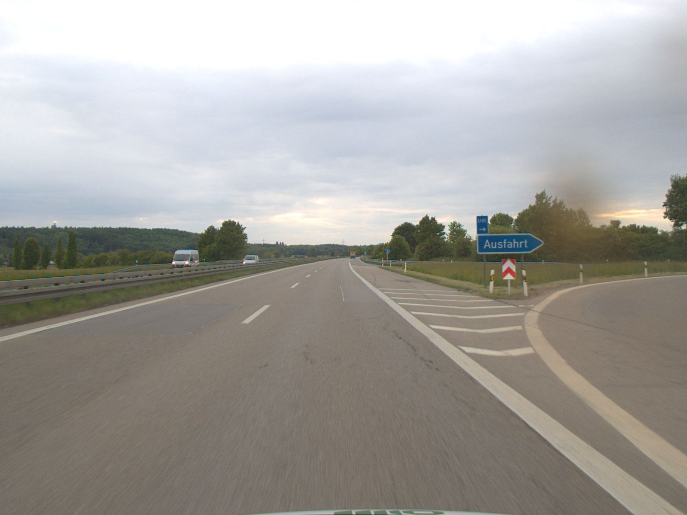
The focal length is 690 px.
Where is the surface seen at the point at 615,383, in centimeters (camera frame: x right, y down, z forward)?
(330, 145, 836)

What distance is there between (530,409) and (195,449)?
3341mm

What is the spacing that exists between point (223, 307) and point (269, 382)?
40.6 feet

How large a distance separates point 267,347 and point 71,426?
549 centimetres

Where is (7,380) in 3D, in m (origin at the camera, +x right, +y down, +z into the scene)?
(-4.06, 1.41, 8.46)

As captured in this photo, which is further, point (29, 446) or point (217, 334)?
point (217, 334)

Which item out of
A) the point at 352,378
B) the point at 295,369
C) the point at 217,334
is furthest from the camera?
the point at 217,334

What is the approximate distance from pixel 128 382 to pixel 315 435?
3366 millimetres

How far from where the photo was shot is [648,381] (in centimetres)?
853

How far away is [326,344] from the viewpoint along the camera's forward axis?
12.1 meters

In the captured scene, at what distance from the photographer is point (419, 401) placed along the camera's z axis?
7.32 metres

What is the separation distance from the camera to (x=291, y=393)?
25.1 feet

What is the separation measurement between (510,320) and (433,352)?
6063 mm

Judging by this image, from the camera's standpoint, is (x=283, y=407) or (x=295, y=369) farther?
(x=295, y=369)

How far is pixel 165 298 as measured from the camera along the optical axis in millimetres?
24651

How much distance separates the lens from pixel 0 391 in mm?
7840

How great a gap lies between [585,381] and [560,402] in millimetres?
1329

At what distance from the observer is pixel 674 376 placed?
29.0 feet

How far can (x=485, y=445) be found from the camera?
18.4 feet

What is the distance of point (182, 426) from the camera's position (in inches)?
245

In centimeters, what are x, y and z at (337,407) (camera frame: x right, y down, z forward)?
(-6, 145, 702)

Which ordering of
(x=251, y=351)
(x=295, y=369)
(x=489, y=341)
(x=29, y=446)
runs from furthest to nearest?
1. (x=489, y=341)
2. (x=251, y=351)
3. (x=295, y=369)
4. (x=29, y=446)

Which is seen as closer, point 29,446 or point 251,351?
point 29,446
